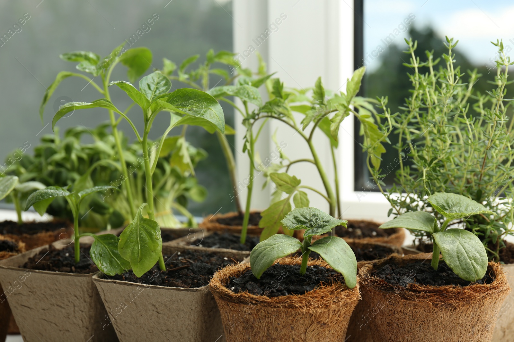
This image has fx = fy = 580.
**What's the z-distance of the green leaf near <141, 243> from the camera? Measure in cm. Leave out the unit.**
33.8

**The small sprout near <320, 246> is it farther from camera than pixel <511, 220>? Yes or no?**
no

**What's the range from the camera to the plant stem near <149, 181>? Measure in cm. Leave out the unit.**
35.1

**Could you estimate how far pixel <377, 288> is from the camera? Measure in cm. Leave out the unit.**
32.3

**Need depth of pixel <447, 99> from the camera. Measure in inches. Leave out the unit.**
14.2

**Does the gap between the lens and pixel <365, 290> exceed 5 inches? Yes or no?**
yes

